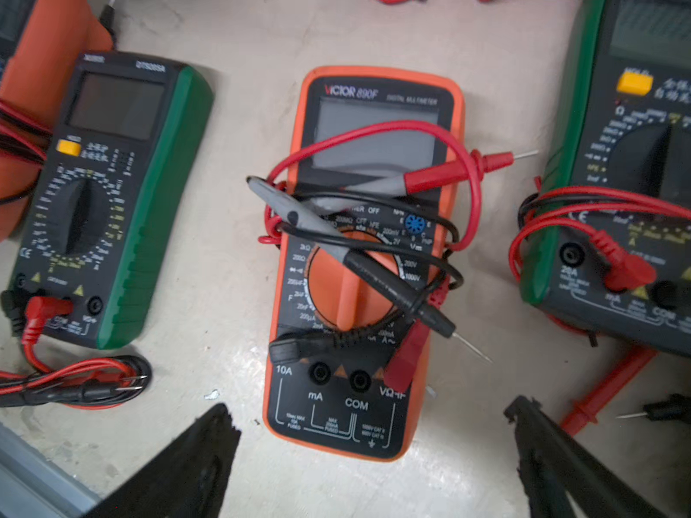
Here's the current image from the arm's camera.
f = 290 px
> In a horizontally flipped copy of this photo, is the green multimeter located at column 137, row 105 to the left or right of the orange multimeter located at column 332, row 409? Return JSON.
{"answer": "right"}
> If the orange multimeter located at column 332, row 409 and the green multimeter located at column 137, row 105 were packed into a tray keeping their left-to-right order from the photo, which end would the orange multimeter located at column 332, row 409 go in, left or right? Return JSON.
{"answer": "right"}
